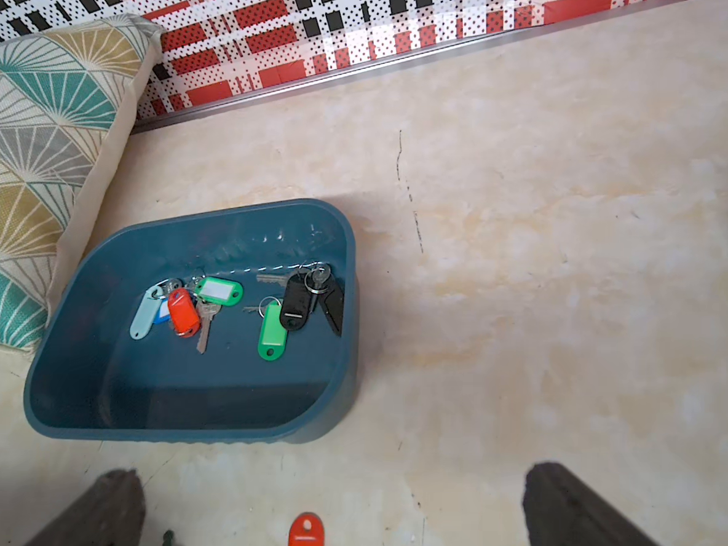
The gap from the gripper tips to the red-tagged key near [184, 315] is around 30.3 centimetres.
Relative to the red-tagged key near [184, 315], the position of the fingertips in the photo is lower.
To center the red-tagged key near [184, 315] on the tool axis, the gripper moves 13.2 centimetres left and 11.4 centimetres down.
